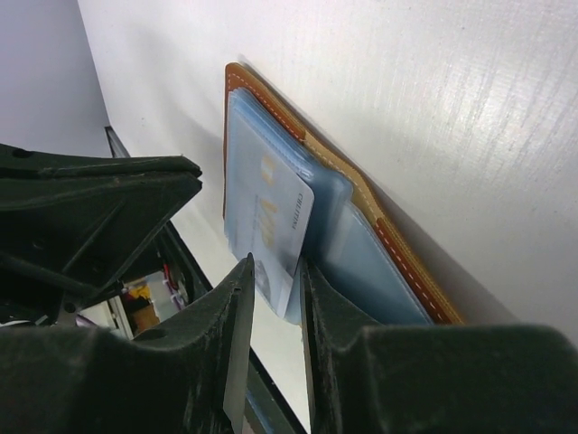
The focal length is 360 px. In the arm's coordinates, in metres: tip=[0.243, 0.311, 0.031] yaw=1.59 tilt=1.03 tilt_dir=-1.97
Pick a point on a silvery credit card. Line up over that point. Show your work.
Silvery credit card: at (269, 201)
Going straight down, the gripper lands at: (286, 262)
Offset right in the picture ≈ -0.012 m
Offset up in the picture ≈ 0.025 m
Picture right, in the arm's axes = (cos(yaw), sin(yaw)) = (cos(1.59), sin(1.59)) = (-0.019, 1.000)
Picture up, in the arm's axes = (-sin(yaw), cos(yaw)) = (-1.000, -0.019)
Move = offset right × picture right + offset up × picture up = -0.012 × (-0.019, 1.000) + 0.025 × (-1.000, -0.019) = (-0.025, -0.012) m
Target = tip + move = (0.243, 0.311) + (-0.025, -0.012) = (0.218, 0.299) m
Distance to move = √((-0.025)² + (-0.012)²) = 0.028 m
Lined up before moving (within 0.02 m)? 0.028 ≥ 0.02, so no
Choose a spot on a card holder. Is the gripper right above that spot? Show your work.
Card holder: at (341, 243)
Going straight down, the gripper lands at: (286, 262)
Offset right in the picture ≈ 0.028 m
Offset up in the picture ≈ 0.024 m
Picture right, in the arm's axes = (cos(yaw), sin(yaw)) = (cos(1.59), sin(1.59)) = (-0.019, 1.000)
Picture up, in the arm's axes = (-sin(yaw), cos(yaw)) = (-1.000, -0.019)
Move = offset right × picture right + offset up × picture up = 0.028 × (-0.019, 1.000) + 0.024 × (-1.000, -0.019) = (-0.025, 0.028) m
Target = tip + move = (0.243, 0.311) + (-0.025, 0.028) = (0.218, 0.339) m
Distance to move = √((-0.025)² + 0.028²) = 0.038 m
Lined up (within 0.02 m)? 0.038 ≥ 0.02, so no
